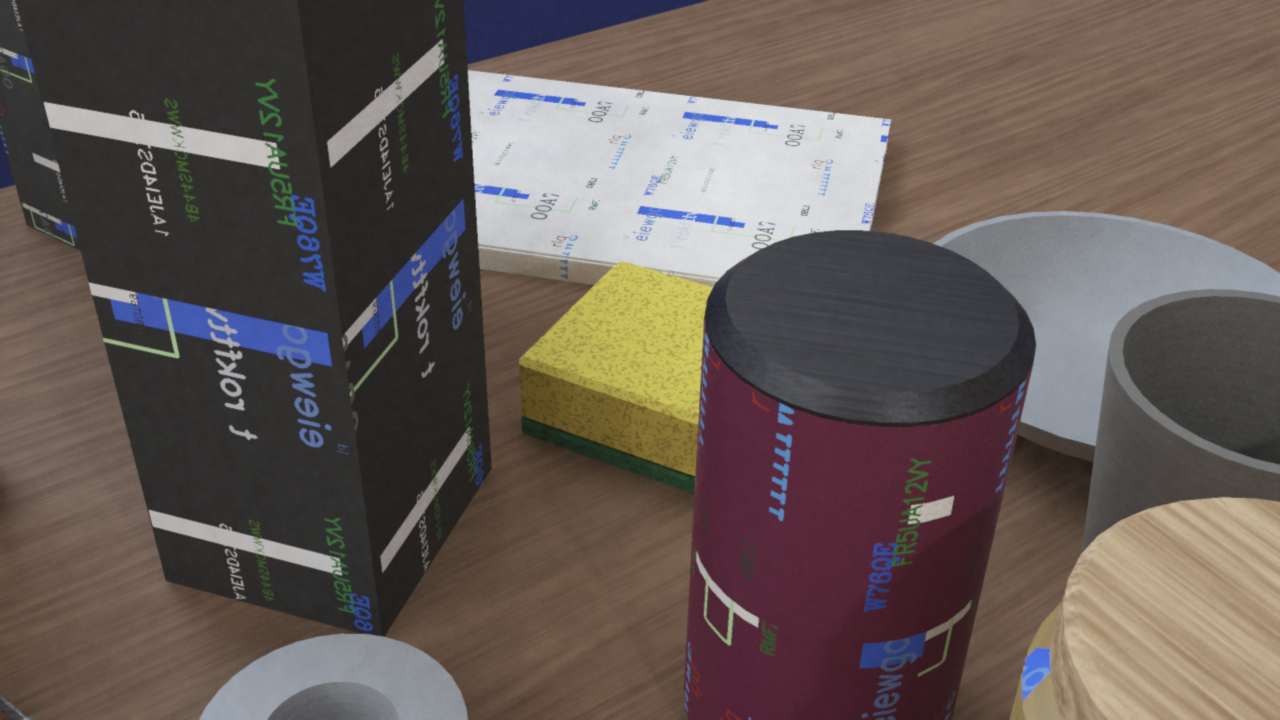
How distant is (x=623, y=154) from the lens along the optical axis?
56.5 centimetres

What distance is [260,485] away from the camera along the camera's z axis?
0.34m

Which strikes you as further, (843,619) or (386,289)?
(386,289)

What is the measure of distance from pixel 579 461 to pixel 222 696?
0.14 metres

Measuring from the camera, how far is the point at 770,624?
28.9 cm

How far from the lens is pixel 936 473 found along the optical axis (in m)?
0.26

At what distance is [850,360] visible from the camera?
260 mm

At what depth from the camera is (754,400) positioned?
26.1 cm

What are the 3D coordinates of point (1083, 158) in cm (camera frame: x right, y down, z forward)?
(19.0, -8.6, 59.1)

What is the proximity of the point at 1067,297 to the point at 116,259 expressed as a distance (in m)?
0.32

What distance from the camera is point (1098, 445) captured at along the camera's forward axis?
31.5 centimetres

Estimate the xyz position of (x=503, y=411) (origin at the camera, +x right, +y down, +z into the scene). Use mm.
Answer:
(-44, 17, 442)

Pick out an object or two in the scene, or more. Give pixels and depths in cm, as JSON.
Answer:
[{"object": "can", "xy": [848, 477], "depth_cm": 26.0}]

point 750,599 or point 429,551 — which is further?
point 429,551

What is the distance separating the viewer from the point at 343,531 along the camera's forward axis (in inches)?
13.48

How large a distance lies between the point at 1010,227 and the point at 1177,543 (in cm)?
28.1

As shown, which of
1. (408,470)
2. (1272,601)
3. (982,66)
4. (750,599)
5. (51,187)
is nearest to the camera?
(1272,601)

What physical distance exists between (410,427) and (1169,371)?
7.37 inches
